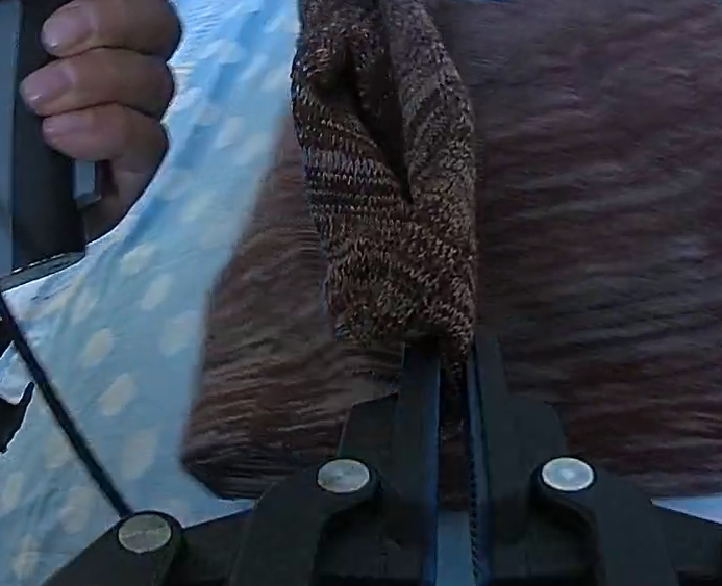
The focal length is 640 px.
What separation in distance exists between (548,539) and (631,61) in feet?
0.641

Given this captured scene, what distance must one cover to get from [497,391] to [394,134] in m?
0.062

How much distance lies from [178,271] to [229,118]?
0.456 feet

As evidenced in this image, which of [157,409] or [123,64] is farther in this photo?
[157,409]

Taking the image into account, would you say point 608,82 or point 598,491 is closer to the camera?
point 598,491

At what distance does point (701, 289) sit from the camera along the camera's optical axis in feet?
0.501

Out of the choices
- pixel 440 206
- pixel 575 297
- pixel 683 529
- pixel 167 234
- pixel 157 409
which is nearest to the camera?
pixel 683 529

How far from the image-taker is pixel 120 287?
0.397m

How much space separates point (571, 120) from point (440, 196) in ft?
0.382

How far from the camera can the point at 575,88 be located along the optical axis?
0.716 ft

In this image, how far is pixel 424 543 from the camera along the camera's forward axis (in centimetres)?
7.3

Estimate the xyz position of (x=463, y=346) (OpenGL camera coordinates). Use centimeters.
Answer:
(1.8, -0.9, -11.0)

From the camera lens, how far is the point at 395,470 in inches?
3.29

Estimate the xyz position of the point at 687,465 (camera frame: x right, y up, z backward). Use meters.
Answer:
(0.074, -0.044, -0.133)

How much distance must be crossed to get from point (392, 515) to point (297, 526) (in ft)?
0.041

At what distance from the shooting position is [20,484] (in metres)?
0.340

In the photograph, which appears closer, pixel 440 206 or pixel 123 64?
pixel 440 206

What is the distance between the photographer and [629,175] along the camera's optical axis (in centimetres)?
18.6

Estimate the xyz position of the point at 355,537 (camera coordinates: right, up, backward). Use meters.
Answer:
(-0.001, -0.030, -0.075)

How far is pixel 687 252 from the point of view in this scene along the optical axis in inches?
6.33

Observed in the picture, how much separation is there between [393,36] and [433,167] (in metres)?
0.038

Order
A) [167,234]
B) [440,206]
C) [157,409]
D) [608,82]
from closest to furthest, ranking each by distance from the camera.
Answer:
1. [440,206]
2. [608,82]
3. [157,409]
4. [167,234]

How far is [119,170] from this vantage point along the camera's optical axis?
168mm
